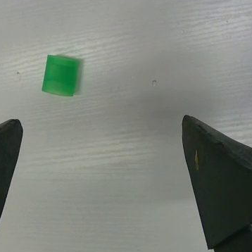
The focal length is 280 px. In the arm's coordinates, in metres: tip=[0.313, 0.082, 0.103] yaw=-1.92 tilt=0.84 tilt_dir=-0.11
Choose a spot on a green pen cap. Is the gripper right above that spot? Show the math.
Green pen cap: at (60, 75)
Where the gripper would land: (128, 106)
Error right in the picture ≈ -0.053 m
Error up in the picture ≈ 0.025 m
Picture right, in the arm's axes = (cos(yaw), sin(yaw)) = (cos(-1.92), sin(-1.92)) = (-0.342, -0.940)
Picture up, in the arm's axes = (-sin(yaw), cos(yaw)) = (0.940, -0.342)
Move = error right × picture right + error up × picture up = -0.053 × (-0.342, -0.940) + 0.025 × (0.940, -0.342) = (0.042, 0.041) m
Target = tip + move = (0.313, 0.082) + (0.042, 0.041) = (0.355, 0.123) m
Distance to move = √(0.042² + 0.041²) = 0.059 m
Lined up (within 0.02 m)? 0.059 ≥ 0.02, so no
